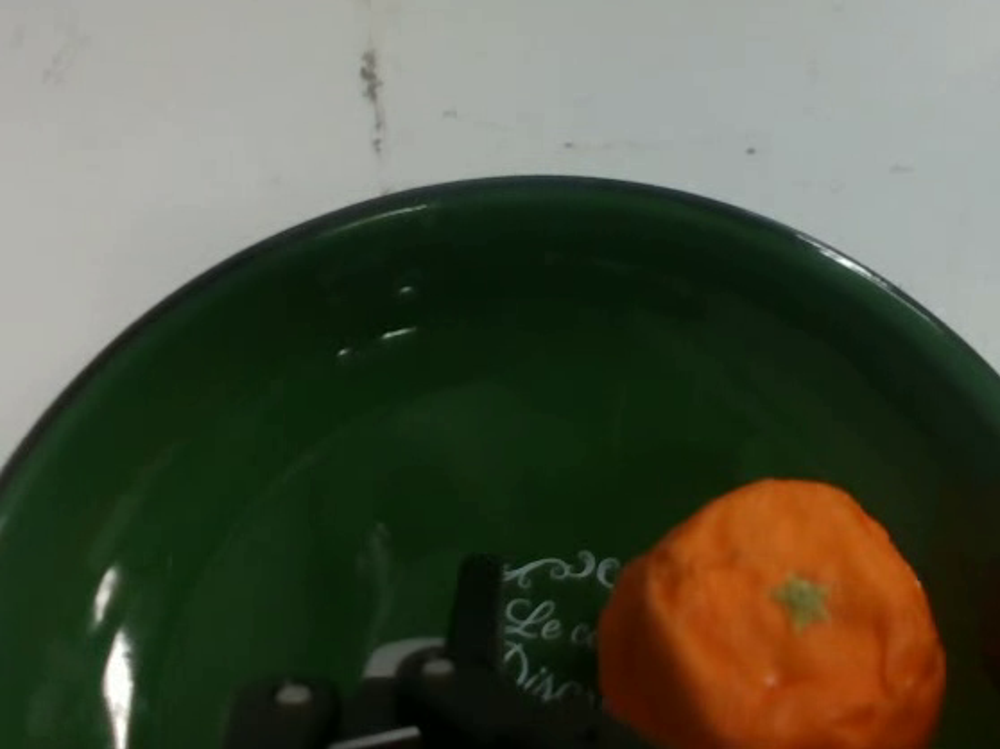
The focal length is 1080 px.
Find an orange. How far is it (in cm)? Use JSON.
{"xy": [776, 644], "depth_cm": 18.4}
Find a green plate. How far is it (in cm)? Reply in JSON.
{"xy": [538, 346], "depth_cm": 25.4}
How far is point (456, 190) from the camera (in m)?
0.24
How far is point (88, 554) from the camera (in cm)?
21.9
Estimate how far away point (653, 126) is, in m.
0.29
